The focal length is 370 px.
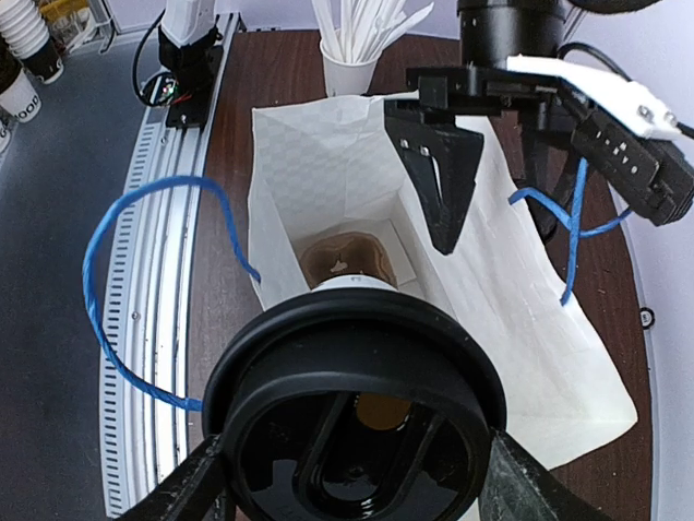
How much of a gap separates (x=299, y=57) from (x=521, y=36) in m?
0.55

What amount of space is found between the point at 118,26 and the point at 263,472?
0.89 meters

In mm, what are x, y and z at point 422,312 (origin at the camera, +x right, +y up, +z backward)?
(19, -13, -89)

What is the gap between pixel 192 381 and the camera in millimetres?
412

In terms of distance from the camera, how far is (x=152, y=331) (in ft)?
1.40

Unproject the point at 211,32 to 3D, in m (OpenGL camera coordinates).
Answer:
(-0.200, 0.332, -0.446)

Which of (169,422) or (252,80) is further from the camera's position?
(252,80)

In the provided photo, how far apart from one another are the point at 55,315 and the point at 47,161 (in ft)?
0.94

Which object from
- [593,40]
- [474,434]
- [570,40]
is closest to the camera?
[474,434]

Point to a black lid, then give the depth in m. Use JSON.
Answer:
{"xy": [359, 404], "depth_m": 0.088}

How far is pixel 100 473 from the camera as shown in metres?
0.36

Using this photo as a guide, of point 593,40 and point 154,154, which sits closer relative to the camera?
point 154,154

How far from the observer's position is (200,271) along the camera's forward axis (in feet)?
1.50

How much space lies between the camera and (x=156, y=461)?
373 mm

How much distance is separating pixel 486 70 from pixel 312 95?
47.5 cm

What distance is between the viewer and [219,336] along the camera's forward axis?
0.43 m

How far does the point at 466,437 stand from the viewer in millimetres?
77

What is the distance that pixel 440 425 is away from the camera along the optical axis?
0.268 feet
